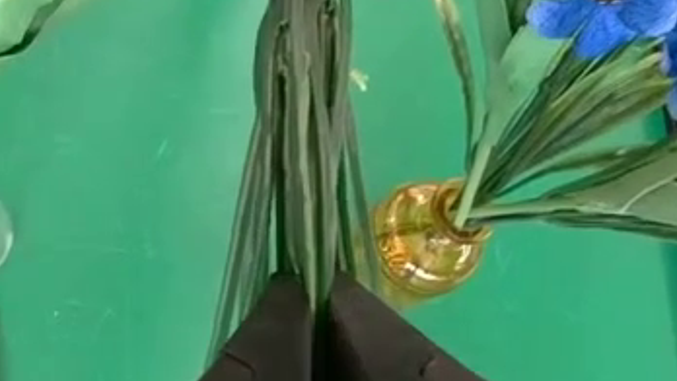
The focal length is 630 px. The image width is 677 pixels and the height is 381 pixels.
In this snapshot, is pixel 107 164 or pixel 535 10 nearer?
pixel 535 10

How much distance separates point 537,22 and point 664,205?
0.259 feet

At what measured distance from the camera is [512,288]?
460 mm

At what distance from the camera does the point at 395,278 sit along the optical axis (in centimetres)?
35.1

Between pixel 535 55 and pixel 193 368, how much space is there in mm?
256

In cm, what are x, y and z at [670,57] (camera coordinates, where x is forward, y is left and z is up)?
(20.7, -9.8, 4.0)

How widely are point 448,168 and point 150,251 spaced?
227mm

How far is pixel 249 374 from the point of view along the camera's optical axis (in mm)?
68

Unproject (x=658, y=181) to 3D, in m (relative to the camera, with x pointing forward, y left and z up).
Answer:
(0.229, -0.105, 0.003)

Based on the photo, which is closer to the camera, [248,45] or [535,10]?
[535,10]

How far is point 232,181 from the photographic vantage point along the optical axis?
41.7cm

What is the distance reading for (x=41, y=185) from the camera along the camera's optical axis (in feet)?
1.217

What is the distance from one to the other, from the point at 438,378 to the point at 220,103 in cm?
38.6

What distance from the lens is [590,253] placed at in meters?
0.494

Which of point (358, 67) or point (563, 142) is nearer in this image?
point (563, 142)

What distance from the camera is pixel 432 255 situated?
1.109 ft

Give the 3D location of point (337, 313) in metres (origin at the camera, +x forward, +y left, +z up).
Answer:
(0.088, 0.000, -0.017)

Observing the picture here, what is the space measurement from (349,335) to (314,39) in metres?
0.058

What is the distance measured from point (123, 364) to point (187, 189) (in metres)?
0.119

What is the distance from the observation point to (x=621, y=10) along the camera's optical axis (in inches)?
7.48

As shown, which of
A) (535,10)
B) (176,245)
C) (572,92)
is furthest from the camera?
(176,245)

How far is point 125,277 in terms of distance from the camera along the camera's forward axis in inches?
14.53

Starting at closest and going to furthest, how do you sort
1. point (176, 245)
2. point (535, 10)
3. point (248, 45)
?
point (535, 10) → point (176, 245) → point (248, 45)
